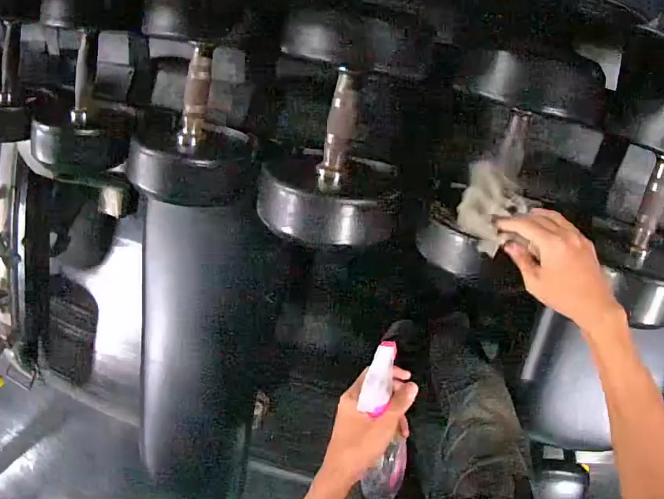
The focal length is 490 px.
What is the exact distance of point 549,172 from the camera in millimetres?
566

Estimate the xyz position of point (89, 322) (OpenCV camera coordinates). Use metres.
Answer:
(-0.835, 0.264, 1.501)

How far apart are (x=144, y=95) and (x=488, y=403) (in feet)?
2.491

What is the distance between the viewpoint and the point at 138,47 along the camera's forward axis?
673 mm

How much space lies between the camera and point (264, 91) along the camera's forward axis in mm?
655

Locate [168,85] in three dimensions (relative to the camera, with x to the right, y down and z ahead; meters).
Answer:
(-0.264, -0.247, 0.699)

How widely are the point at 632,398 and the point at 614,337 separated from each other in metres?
0.062

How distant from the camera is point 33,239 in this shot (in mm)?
1416

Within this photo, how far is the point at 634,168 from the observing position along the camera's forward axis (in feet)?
1.861

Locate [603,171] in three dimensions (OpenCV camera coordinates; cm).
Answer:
(36.4, -9.9, 57.5)

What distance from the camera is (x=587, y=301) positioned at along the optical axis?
41.6 cm

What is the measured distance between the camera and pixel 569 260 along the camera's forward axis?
0.434 meters

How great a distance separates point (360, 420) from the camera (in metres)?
0.463

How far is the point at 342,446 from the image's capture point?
0.460 m
